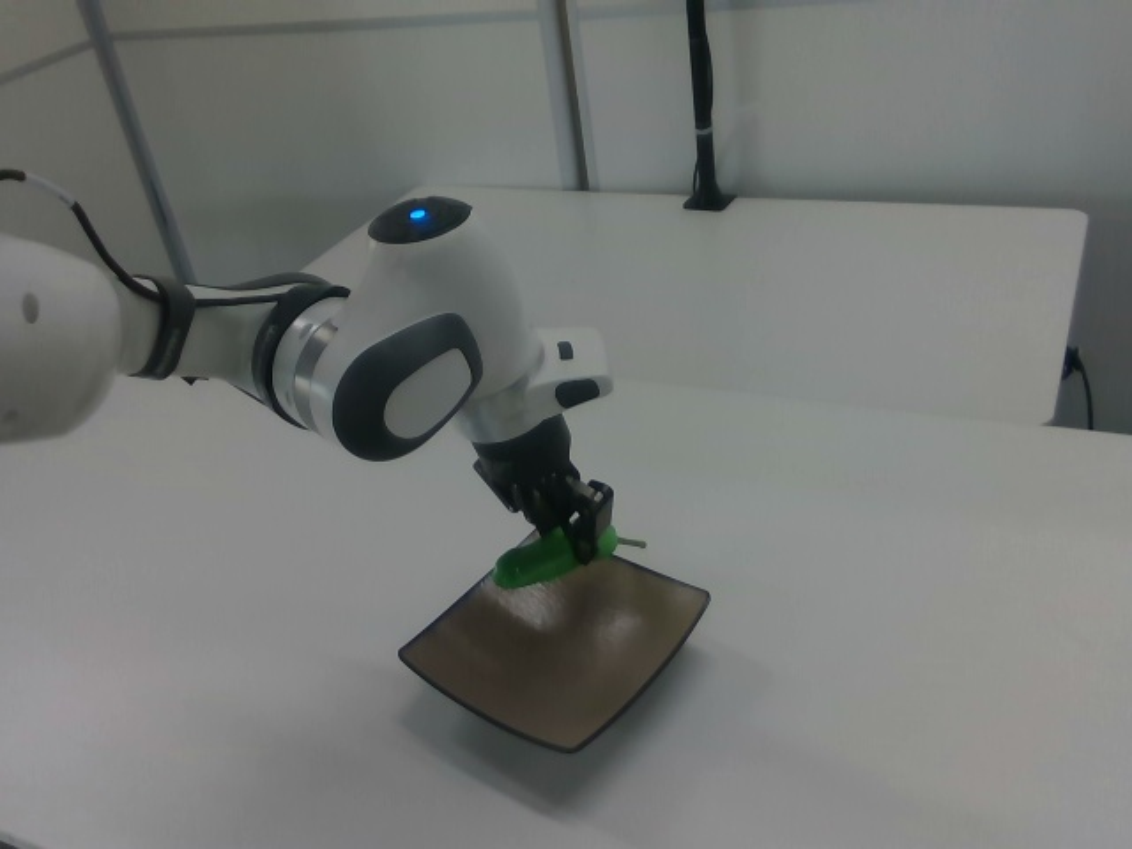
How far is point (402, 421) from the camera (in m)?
0.691
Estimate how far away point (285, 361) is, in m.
0.707
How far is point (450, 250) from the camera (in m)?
0.690
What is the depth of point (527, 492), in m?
0.889
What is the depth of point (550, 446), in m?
0.823
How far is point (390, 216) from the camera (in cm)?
71.2
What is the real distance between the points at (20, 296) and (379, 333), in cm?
22.2
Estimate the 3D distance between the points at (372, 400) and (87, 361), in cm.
18.2
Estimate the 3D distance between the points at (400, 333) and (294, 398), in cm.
8.6
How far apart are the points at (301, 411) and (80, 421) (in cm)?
16.7
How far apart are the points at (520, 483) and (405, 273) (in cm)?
21.5
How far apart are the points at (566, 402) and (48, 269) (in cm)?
37.0
